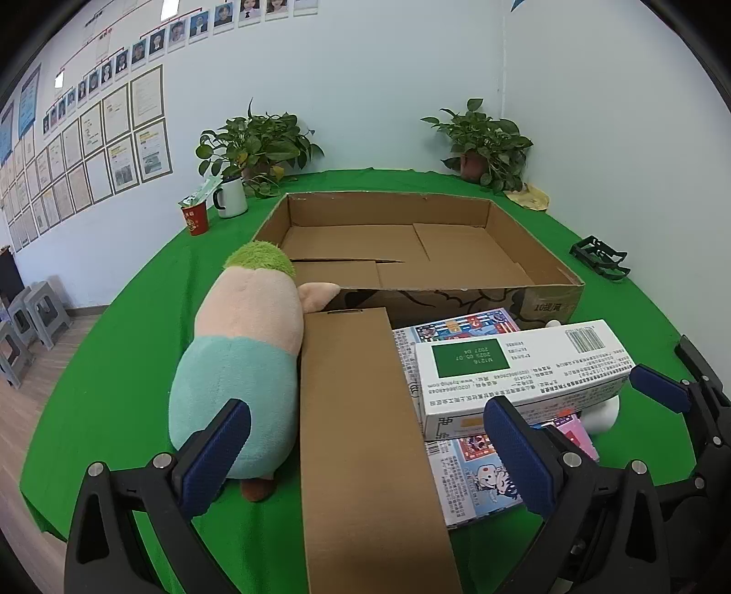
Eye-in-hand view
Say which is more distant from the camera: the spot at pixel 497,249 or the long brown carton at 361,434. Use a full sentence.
Between the spot at pixel 497,249 and the long brown carton at 361,434, the object deeper in the scene is the spot at pixel 497,249.
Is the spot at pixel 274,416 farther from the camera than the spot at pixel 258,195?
No.
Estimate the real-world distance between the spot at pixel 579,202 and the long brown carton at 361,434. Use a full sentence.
The segment joining the spot at pixel 579,202 and the long brown carton at 361,434 has a length of 104.3 centimetres.
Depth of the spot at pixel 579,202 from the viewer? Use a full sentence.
The photo places the spot at pixel 579,202 at a depth of 71.2 centimetres.
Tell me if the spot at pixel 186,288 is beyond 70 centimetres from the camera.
No.
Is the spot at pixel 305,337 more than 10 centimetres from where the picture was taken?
Yes.
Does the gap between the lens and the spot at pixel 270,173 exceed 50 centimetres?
Yes.
